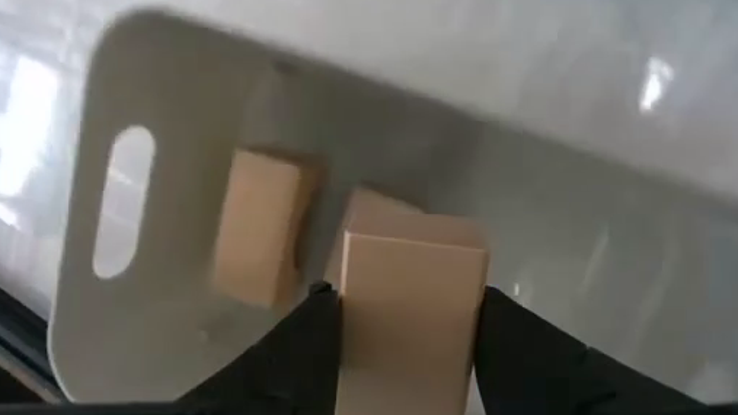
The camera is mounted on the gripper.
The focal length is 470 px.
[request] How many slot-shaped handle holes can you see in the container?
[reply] I can see one slot-shaped handle hole.
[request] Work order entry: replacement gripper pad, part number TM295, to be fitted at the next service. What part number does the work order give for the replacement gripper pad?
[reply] The part number is TM295.
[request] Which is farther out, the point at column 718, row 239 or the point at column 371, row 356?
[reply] Comparing the point at column 718, row 239 with the point at column 371, row 356, the object at greater depth is the point at column 718, row 239.
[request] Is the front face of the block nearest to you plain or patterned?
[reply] It looks plain, with no visible pattern.
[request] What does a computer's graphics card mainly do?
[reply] It mainly processes and produces the images shown on a display.
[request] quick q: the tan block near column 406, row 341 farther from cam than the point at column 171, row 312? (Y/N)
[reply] N
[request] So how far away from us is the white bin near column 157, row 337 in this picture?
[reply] The image puts the white bin near column 157, row 337 at a depth of 183 mm.
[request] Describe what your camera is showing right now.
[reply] I'm looking at a pale bin on a shiny, light-coloured surface, with tan blocks in view. One block is close to the camera between my dark gripper fingers, and others are in the bin behind it. The picture is a little blurry.
